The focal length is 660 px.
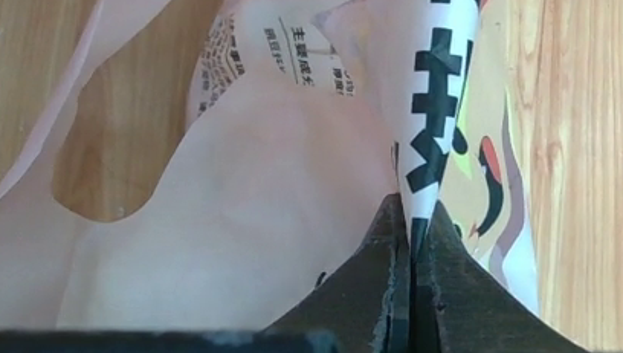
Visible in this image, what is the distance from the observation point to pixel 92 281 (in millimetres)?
249

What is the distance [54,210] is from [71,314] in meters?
0.04

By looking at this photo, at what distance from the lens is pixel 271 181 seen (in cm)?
21.1

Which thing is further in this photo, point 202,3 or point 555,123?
point 555,123

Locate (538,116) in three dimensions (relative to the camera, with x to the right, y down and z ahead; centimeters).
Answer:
(11.1, -2.9, 31.1)

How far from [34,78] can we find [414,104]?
0.18 m

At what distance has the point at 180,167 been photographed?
0.23m

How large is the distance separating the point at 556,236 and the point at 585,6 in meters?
0.12

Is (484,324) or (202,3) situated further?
(202,3)

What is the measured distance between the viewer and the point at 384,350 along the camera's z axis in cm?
7.4

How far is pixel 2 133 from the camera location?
248 mm

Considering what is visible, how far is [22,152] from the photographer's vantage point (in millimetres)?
250

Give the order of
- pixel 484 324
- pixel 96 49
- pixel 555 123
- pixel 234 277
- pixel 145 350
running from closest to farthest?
pixel 145 350 → pixel 484 324 → pixel 234 277 → pixel 96 49 → pixel 555 123

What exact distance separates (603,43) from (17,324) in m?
0.29

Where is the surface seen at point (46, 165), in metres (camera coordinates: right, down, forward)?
(-0.092, -0.004, 0.252)

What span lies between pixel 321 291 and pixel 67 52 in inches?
7.64

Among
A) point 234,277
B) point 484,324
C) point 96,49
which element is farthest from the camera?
point 96,49

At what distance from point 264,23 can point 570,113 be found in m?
0.19

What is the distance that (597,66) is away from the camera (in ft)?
1.06

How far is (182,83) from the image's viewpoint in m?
0.27

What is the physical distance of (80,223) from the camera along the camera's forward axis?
0.833ft

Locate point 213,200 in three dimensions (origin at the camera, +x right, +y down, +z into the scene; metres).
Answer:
(-0.032, 0.008, 0.229)
